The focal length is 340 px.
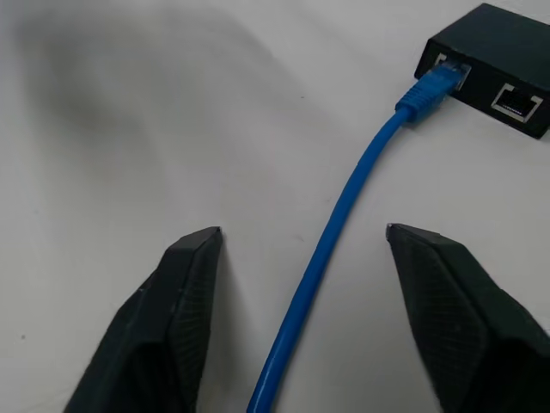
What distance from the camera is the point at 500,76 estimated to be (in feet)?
0.44

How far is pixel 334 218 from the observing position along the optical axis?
0.354 feet

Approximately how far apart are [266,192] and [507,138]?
4.10 inches

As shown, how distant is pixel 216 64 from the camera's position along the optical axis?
0.17 metres

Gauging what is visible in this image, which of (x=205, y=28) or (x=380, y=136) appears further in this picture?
(x=205, y=28)

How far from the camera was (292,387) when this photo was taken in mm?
83

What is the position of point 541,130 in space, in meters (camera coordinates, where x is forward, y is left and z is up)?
(0.134, -0.109, 0.030)

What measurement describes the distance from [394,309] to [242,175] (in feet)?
0.22

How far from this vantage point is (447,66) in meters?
0.14

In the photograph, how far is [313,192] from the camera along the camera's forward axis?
0.12 meters

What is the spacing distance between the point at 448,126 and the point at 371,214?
6.2cm

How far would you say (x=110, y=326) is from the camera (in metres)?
0.06

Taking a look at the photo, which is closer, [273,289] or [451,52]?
[273,289]

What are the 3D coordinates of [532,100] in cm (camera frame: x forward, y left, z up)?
(13.1, -10.2, 4.1)

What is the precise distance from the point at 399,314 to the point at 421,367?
0.046 feet

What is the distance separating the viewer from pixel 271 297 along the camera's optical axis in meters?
0.10

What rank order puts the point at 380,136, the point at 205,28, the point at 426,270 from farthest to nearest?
the point at 205,28
the point at 380,136
the point at 426,270

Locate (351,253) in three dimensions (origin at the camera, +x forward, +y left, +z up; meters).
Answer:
(0.104, -0.025, -0.014)

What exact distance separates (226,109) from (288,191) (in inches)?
2.02

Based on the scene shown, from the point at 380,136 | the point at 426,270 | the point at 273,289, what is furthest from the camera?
the point at 380,136

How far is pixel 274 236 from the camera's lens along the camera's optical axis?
0.11 meters

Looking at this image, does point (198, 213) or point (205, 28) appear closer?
point (198, 213)

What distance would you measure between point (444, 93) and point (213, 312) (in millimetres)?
125
